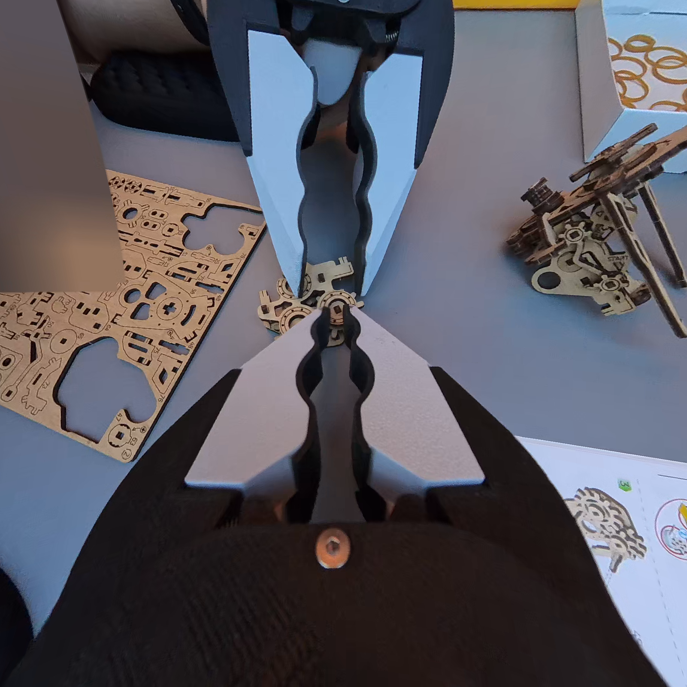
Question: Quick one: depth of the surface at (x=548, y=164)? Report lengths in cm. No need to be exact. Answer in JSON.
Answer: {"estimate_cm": 20}

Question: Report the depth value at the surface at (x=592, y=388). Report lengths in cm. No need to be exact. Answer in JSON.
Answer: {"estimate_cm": 15}

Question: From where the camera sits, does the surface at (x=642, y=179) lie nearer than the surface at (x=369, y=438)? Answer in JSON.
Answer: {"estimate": false}

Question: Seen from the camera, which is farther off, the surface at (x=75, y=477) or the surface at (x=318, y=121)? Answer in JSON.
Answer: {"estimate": "surface at (x=318, y=121)"}

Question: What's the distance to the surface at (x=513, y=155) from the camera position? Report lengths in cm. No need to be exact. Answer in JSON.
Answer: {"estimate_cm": 21}

